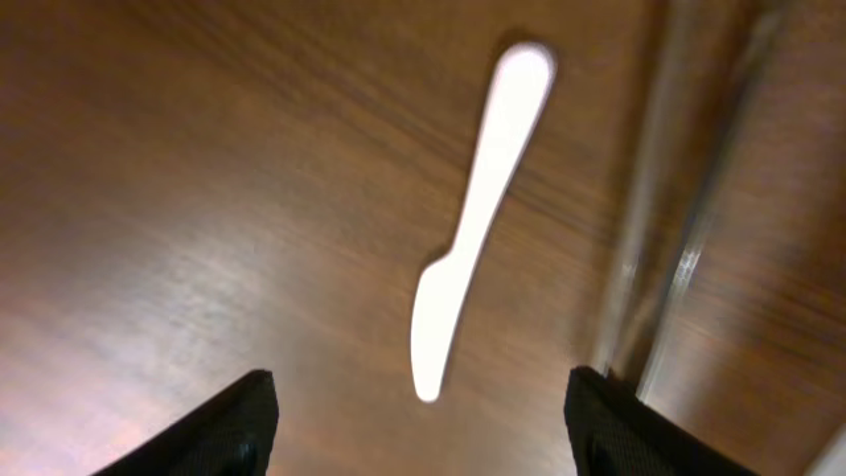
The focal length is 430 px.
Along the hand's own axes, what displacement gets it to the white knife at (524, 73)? 0.042m right; 0.056m up; 0.117m forward
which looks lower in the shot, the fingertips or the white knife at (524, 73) the fingertips
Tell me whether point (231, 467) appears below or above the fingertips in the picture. below
